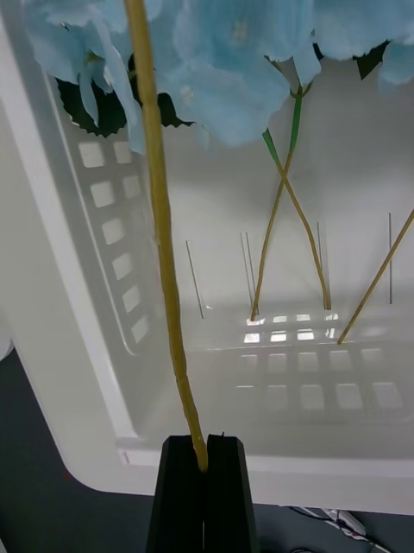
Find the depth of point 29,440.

19.2 inches

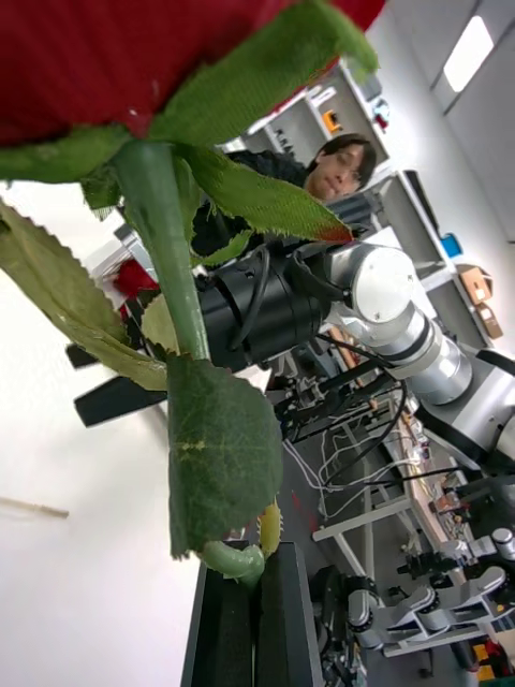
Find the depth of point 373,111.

201.4 inches

